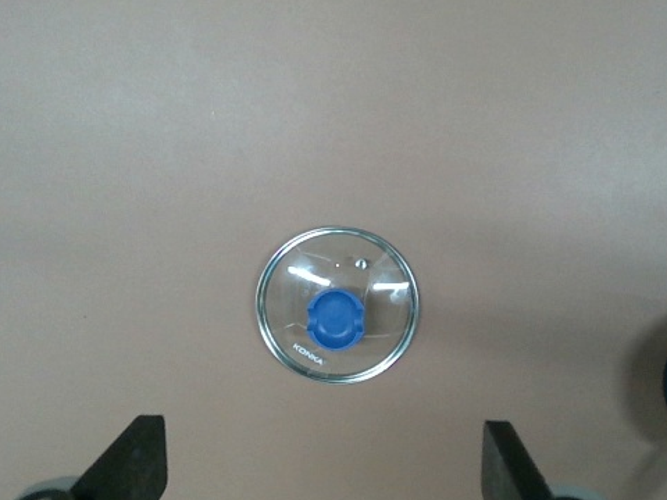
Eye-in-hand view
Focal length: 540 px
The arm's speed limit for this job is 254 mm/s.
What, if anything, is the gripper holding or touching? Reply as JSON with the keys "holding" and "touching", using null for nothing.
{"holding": null, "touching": null}
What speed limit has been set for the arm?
254 mm/s
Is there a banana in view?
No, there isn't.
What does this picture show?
A round, clear glass lid with a blue knob lies on a plain beige surface, with two dark gripper fingers at the bottom edge.
What's the z-distance of the lid at (338,317) from the camera? Report lengths in inches. Roughly is fine.
Its depth is about 20 inches.
